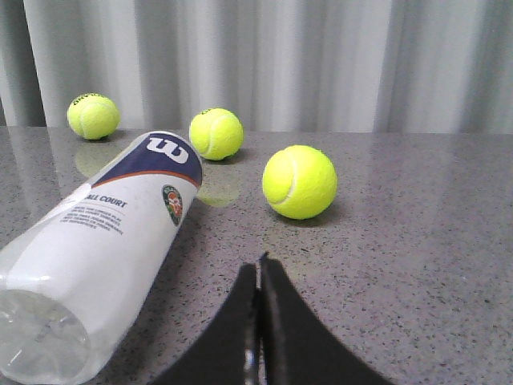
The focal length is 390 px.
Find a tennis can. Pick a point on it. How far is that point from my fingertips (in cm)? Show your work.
Where the fingertips would meet: at (264, 291), depth ≈ 11.7 cm
Tennis can: at (113, 241), depth ≈ 20.3 cm
Forward = object depth - fingertip depth = 20.3 - 11.7 = 8.6 cm
Right of the fingertips ≈ -7.5 cm
Down from the fingertips ≈ -0.2 cm
Straight-line distance = √(forward² + right² + down²) = √(8.6² + (-7.5)² + (-0.2)²) = 11.4 cm
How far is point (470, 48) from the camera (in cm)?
61.0
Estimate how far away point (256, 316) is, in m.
0.085
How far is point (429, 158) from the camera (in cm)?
53.2
